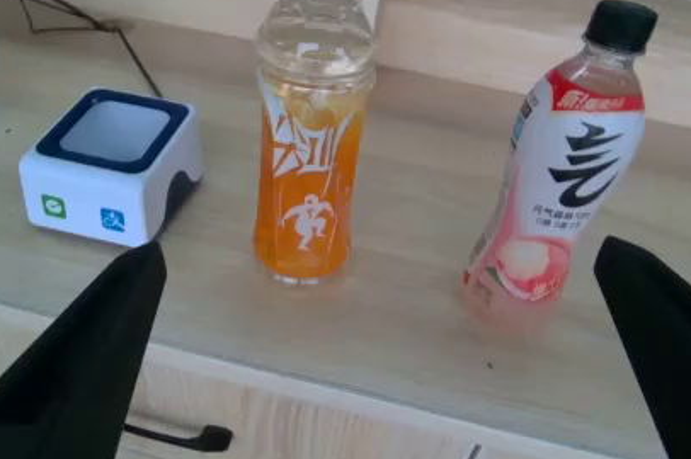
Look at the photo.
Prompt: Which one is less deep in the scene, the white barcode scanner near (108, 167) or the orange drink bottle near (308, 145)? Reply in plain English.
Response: The orange drink bottle is the nearer one.

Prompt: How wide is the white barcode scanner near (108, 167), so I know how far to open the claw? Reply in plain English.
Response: Maybe 12.2 centimeters.

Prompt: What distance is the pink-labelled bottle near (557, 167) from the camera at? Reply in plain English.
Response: Roughly 28.1 centimeters from the viewpoint.

